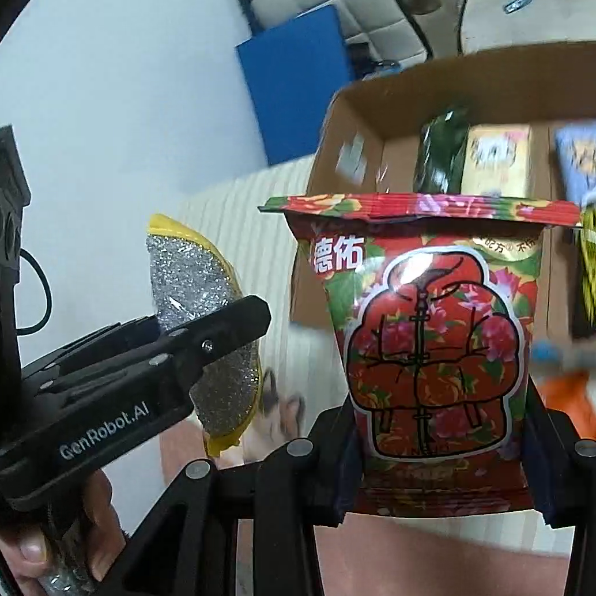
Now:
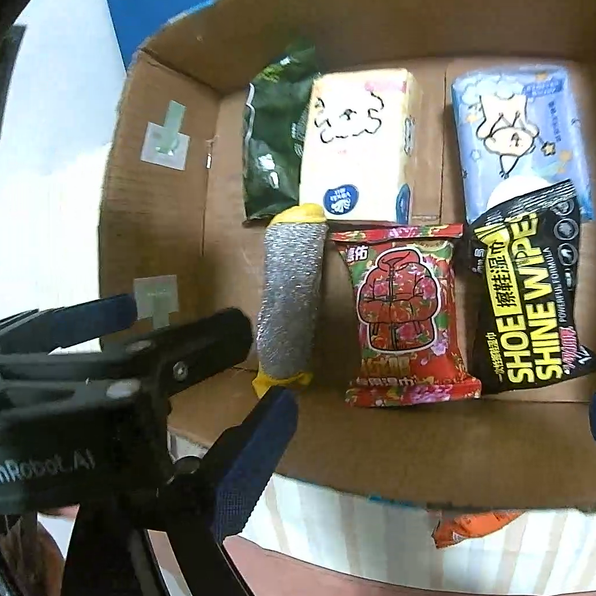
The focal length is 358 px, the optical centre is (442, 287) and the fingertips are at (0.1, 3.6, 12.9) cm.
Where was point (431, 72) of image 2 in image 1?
[541, 127]
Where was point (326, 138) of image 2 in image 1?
[480, 165]
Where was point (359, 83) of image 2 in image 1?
[499, 132]
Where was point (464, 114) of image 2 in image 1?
[563, 153]
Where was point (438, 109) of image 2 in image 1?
[547, 149]
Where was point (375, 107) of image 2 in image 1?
[511, 148]
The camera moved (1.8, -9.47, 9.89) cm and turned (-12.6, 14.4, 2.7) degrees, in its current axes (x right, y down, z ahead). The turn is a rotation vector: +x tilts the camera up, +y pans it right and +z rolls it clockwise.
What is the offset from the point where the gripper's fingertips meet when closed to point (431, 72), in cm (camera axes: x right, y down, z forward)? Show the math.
Same point in image 1: (541, 127)
Lens distortion: too large to triangulate
Depth by eye ≈ 21.4 cm
Right of the camera ≈ -0.8 cm
Down from the camera ≈ -14.8 cm
From the fingertips = (right, down, depth) - fingertips = (-0.8, -14.8, 21.4) - (0.1, 3.6, 12.9) = (-0.9, -18.4, 8.5) cm
Between the fingers? no
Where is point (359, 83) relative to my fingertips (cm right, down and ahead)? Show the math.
Same point in image 1: (499, 132)
Lens distortion: too large to triangulate
Depth by eye ≈ 17.9 cm
Right of the camera ≈ -4.8 cm
Down from the camera ≈ -11.8 cm
From the fingertips = (right, down, depth) - fingertips = (-4.8, -11.8, 17.9) - (0.1, 3.6, 12.9) = (-4.9, -15.4, 5.0) cm
Between the fingers? no
